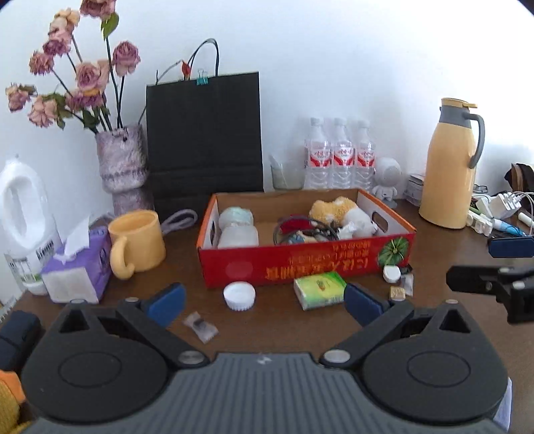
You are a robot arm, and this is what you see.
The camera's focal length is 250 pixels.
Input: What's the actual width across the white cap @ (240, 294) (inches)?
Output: Maybe 1.6in.
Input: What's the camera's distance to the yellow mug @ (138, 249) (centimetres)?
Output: Roughly 37.3cm from the viewpoint.
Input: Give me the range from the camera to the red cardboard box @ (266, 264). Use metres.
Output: 0.335m.
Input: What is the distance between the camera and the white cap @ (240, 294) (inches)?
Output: It's about 12.5in away.
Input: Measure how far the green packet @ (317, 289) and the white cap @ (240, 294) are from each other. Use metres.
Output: Close to 0.102m.
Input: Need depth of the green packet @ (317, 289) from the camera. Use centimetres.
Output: Maybe 31.4cm.
